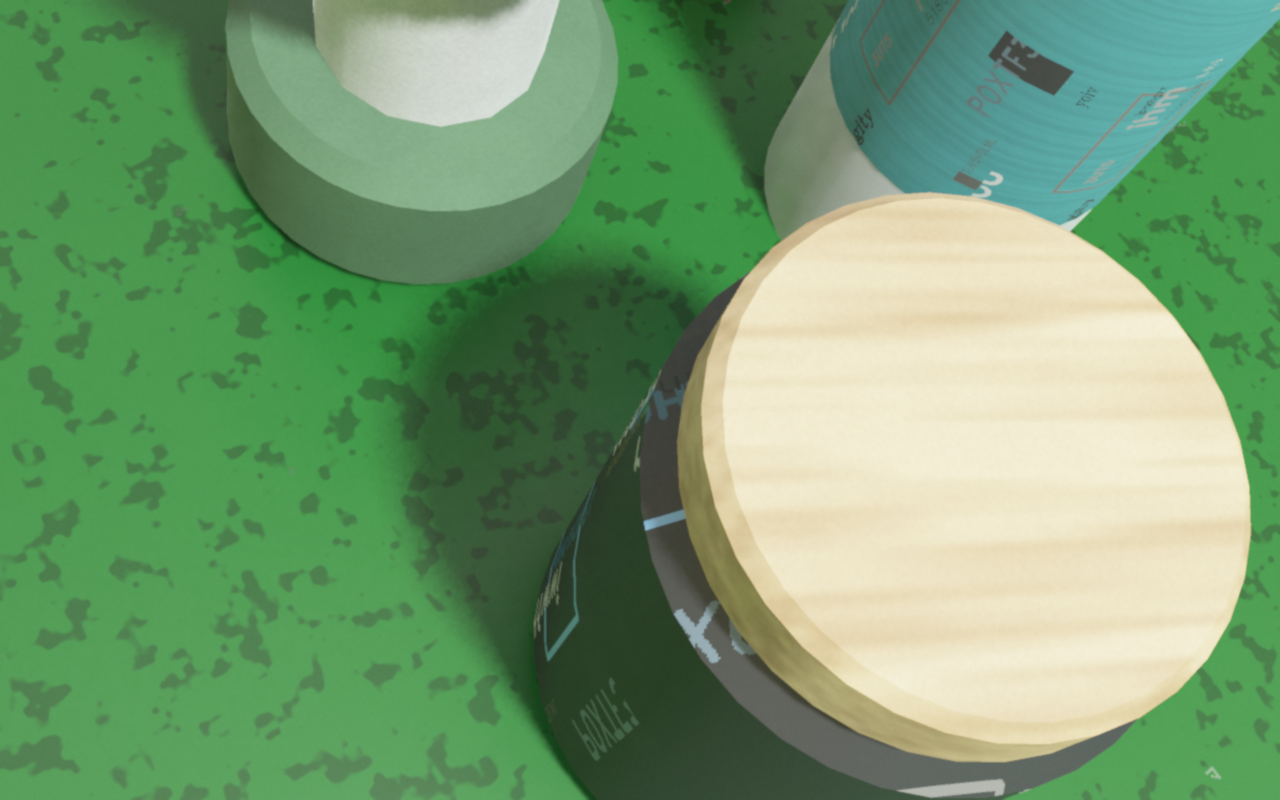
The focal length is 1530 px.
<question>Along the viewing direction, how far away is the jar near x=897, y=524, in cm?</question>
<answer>17.4</answer>
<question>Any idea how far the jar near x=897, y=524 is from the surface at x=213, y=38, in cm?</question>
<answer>18.9</answer>
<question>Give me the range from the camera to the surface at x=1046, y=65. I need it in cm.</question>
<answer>23.4</answer>
